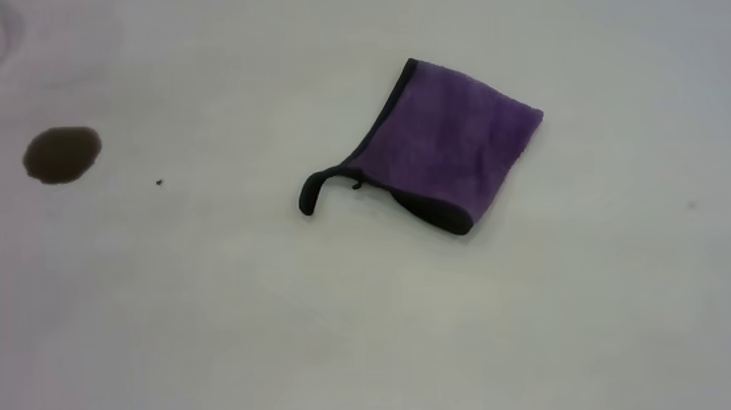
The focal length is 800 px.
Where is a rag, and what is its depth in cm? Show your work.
Location: (445, 150)
Edge pixels: (369, 130), (490, 204)
Span in pixels = √((490 − 369)² + (204 − 130)²) = 142 px
Physical span ≈ 10.5 cm
Distance from the camera = focal length × physical span ÷ span in pixels = 800 × 10.5 ÷ 142 = 59.2 cm
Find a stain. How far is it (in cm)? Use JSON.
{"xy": [61, 155], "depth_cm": 56.8}
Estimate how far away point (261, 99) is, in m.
0.597
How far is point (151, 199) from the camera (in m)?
0.553
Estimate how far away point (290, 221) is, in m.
0.547
